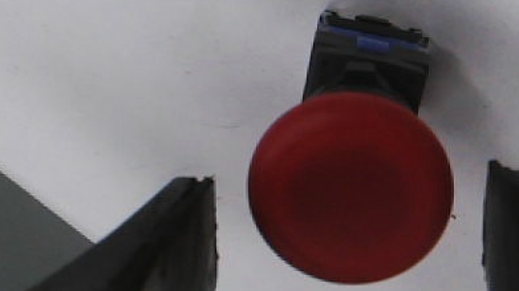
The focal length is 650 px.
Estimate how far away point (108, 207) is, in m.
0.211
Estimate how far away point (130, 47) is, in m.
0.195
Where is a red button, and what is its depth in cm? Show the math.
Position in the image: (351, 177)
Opposite edges: (248, 187), (451, 187)
Apparent size = 451 − 248 = 203 px
True size ≈ 3.8 cm
Distance = focal length × true size / apparent size = 650 × 3.8 / 203 = 12.2 cm
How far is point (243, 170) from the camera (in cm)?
20.5
